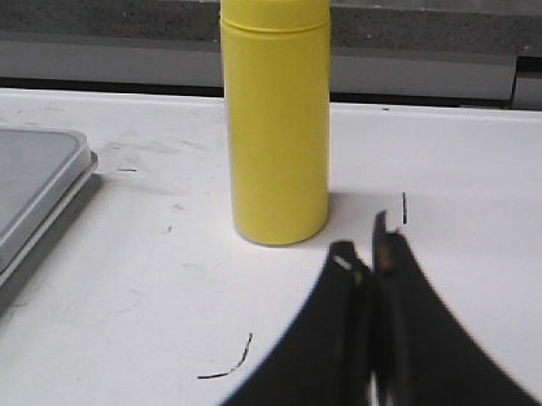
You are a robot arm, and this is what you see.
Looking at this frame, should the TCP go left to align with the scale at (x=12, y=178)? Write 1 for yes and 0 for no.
1
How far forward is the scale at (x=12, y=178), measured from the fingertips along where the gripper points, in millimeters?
260 mm
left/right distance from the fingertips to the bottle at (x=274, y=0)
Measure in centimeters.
left: 4.8 cm
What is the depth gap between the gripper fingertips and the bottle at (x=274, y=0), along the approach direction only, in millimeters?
233 mm
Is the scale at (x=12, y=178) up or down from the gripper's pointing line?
down
